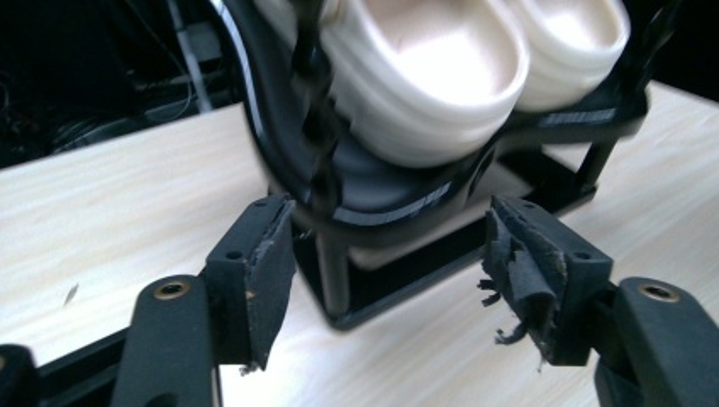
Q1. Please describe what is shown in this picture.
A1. The picture shows two rounded, cream-coloured items with open tops resting on a black rack, with the two fingers of a gripper in the foreground.

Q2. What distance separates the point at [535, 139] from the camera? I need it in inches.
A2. It's roughly 9.0 in from the lens.

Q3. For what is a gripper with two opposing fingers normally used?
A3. It is normally used for grasping and holding objects.

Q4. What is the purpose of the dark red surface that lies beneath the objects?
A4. The surface is not dark red; it is pale and resembles light wood.

